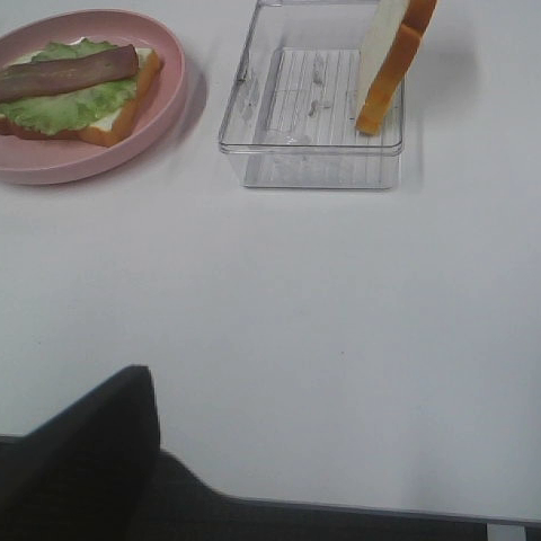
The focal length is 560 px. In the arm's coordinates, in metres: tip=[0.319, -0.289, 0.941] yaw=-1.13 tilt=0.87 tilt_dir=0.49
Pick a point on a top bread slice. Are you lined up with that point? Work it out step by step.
Top bread slice: pixel (386, 68)
Where the gripper would land if it went straight down: (361, 494)
Error right in the image ≈ 0.022 m
Error up in the image ≈ 0.276 m
Image right, in the arm's axes = (cos(yaw), sin(yaw)) = (cos(-1.13), sin(-1.13)) = (0.427, -0.904)
Image up, in the arm's axes = (-sin(yaw), cos(yaw)) = (0.904, 0.427)
Move = error right · image right + error up · image up = 0.022 · (0.427, -0.904) + 0.276 · (0.904, 0.427) = (0.259, 0.098) m
Goal = tip + move = (0.319, -0.289) + (0.259, 0.098) = (0.578, -0.191) m
Length of the move = √(0.259² + 0.098²) = 0.277 m
Lined up (within 0.02 m)? 0.277 ≥ 0.02, so no
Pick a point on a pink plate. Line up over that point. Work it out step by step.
Pink plate: pixel (174, 102)
Where the gripper would land if it went straight down: (361, 494)
Error right in the image ≈ -0.145 m
Error up in the image ≈ 0.292 m
Image right, in the arm's axes = (cos(yaw), sin(yaw)) = (cos(-1.13), sin(-1.13)) = (0.427, -0.904)
Image up, in the arm's axes = (-sin(yaw), cos(yaw)) = (0.904, 0.427)
Move = error right · image right + error up · image up = -0.145 · (0.427, -0.904) + 0.292 · (0.904, 0.427) = (0.202, 0.256) m
Goal = tip + move = (0.319, -0.289) + (0.202, 0.256) = (0.521, -0.033) m
Length of the move = √(0.202² + 0.256²) = 0.326 m
Lined up before the move (within 0.02 m)? 0.326 ≥ 0.02, so no
